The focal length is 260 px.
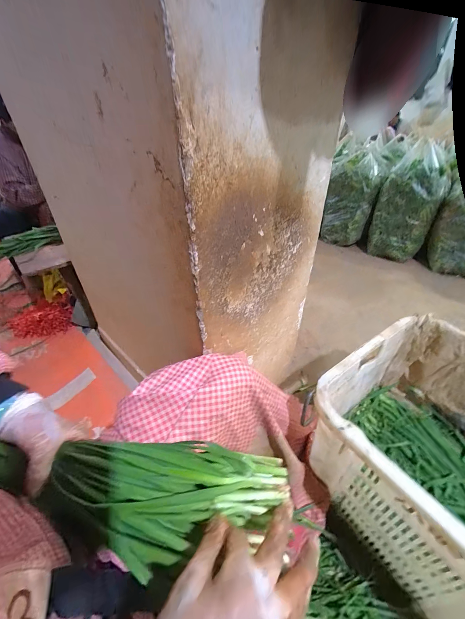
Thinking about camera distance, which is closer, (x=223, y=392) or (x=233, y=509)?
(x=233, y=509)

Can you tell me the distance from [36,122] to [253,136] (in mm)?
456

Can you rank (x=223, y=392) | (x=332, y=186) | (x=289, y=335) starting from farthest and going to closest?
(x=332, y=186), (x=289, y=335), (x=223, y=392)

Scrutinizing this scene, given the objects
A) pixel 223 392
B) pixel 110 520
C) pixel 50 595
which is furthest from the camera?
pixel 223 392

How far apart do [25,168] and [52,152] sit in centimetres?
94.0

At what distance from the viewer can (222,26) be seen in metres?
0.239

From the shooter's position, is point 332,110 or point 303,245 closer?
point 332,110

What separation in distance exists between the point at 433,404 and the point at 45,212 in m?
1.705

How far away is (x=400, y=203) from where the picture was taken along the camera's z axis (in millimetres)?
1413

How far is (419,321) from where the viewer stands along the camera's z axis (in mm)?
658

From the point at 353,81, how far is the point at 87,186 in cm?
63.7

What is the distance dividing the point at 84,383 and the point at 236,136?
2.989ft

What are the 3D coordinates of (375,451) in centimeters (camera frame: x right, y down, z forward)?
(22.4, 22.1, 40.0)

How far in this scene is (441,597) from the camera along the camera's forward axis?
0.393 metres

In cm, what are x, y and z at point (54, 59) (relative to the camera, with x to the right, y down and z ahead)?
(-22.3, -31.3, 32.1)

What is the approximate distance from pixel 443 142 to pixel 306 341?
1.970m

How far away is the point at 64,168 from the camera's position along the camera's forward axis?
21.39 inches

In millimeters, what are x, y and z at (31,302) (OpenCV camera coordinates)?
(-944, -34, 1204)

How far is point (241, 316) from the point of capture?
47.5cm

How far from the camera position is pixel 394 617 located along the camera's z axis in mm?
450

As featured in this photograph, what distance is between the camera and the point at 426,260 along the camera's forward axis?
1424 mm

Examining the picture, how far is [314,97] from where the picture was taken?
0.380m
